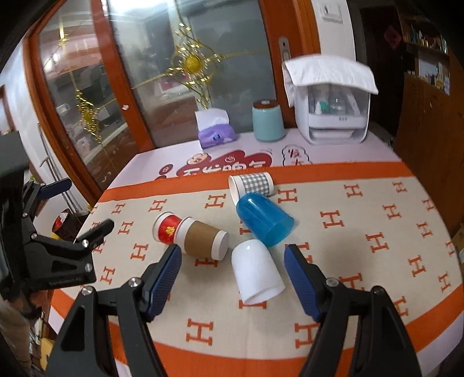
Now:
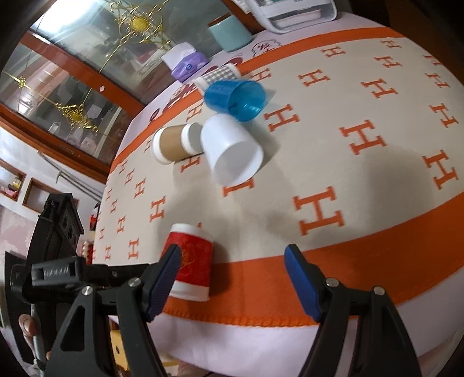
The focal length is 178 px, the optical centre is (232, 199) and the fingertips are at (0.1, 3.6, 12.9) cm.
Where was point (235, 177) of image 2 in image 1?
[253, 297]
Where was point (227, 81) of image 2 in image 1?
[263, 198]
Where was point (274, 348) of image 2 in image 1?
out of view
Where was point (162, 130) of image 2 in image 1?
[191, 222]
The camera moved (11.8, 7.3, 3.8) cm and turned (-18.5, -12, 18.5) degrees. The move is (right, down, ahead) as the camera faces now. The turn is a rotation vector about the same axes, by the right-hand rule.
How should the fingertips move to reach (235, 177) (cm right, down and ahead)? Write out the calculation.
Match in image 1: (253, 297)
Lens distortion: too large to triangulate
Depth ≈ 21.7 cm
Right of the camera = (x − centre x) × depth / focal length = (235 − 232) × 21.7 / 178 = 0.4 cm
Down from the camera = (y − centre y) × depth / focal length = (177 − 199) × 21.7 / 178 = -2.7 cm
From the fingertips = (right, down, depth) − fingertips = (0.4, -2.7, 21.7) − (0.1, 3.6, 12.9) = (0.3, -6.3, 8.8) cm
Would the fingertips close on that exact spot? no
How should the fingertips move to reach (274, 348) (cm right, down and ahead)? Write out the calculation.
Match in image 1: out of view, so can't triangulate
Depth ≈ 13.2 cm
Right of the camera ≈ 4.3 cm
Down from the camera ≈ 15.5 cm
From the fingertips = (right, down, depth) − fingertips = (4.3, 15.5, 13.2) − (0.1, 3.6, 12.9) = (4.2, 11.9, 0.3) cm
Would the fingertips close on that exact spot? no
